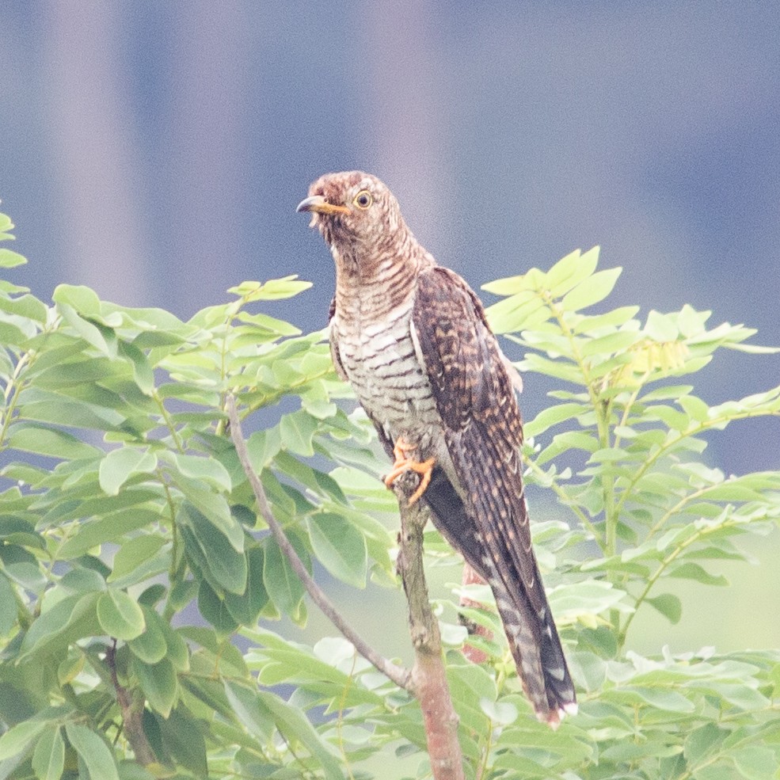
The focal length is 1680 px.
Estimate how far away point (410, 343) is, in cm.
89.1
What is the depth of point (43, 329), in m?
0.791
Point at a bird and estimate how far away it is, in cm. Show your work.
Location: (439, 408)
Opposite edges: (340, 174), (570, 713)
Size in the image = sqrt((570 - 340)**2 + (713 - 174)**2) = 586 px
Real size ~ 31.1 cm
Distance = focal length * real size / size in the image = 1680 * 31.1 / 586 = 89.2 cm
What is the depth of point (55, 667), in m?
0.827
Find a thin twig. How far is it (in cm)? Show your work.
Location: (299, 567)
Opposite edges: (226, 401), (406, 688)
Size in the image = sqrt((406 - 226)**2 + (688 - 401)**2) = 339 px
Real size ~ 15.8 cm
Distance = focal length * real size / size in the image = 1680 * 15.8 / 339 = 78.3 cm
